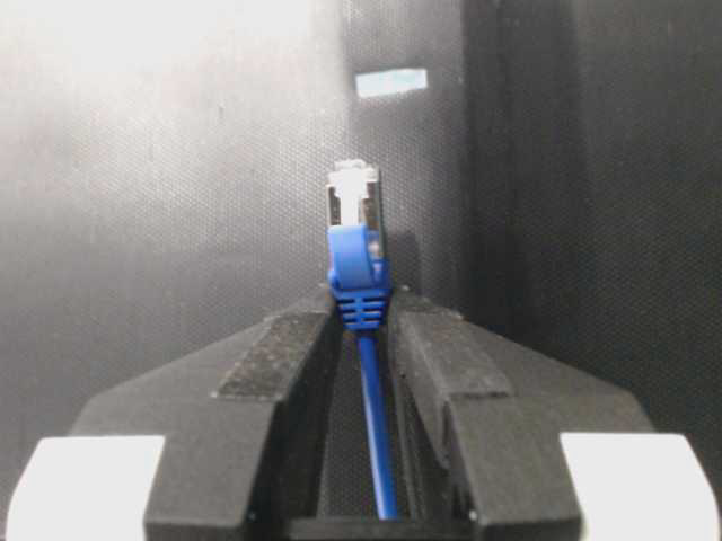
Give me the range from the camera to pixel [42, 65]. 19.7cm
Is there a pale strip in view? yes
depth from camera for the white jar white jar not visible
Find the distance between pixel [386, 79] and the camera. 18.4cm
